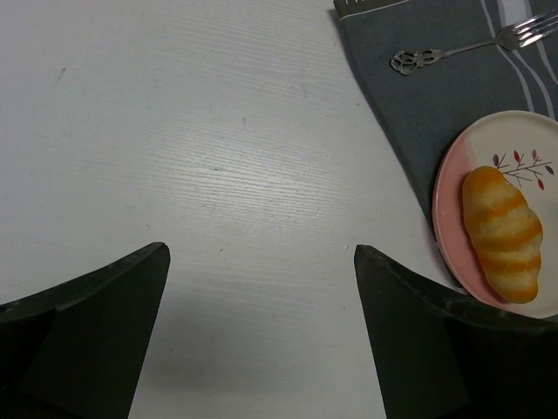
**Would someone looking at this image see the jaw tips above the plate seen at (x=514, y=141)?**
no

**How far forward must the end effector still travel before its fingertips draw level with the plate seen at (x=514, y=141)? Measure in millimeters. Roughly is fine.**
200

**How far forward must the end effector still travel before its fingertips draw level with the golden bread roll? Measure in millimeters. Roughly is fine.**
99

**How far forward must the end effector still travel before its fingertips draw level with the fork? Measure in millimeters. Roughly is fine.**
303

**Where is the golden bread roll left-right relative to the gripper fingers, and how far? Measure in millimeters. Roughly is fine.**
right: 210

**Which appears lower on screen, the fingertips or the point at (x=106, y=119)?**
the fingertips

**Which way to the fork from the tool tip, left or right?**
right

